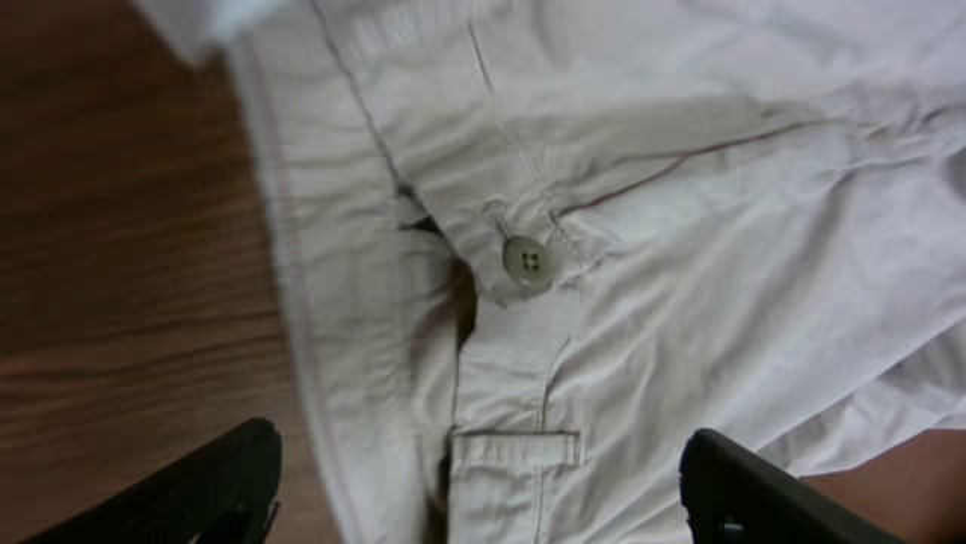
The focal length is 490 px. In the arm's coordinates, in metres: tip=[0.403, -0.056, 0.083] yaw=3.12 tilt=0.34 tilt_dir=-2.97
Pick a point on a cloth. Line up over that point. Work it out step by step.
Cloth: pixel (713, 142)
Where the gripper would land: (395, 268)
Gap right in the image ≈ 0.132 m
Gap up in the image ≈ 0.041 m
Image right, in the arm's axes = (cos(yaw), sin(yaw)) = (cos(3.12), sin(3.12)) = (-1.000, 0.022)
Image up, in the arm's axes = (-sin(yaw), cos(yaw)) = (-0.022, -1.000)
Move = gap right × image right + gap up × image up = 0.132 × (-1.000, 0.022) + 0.041 × (-0.022, -1.000) = (-0.133, -0.038) m
Target = tip + move = (0.403, -0.056) + (-0.133, -0.038) = (0.270, -0.094) m
Length of the move = √((-0.133)² + (-0.038)²) = 0.138 m
Lined up already (within 0.02 m)? 0.138 ≥ 0.02, so no
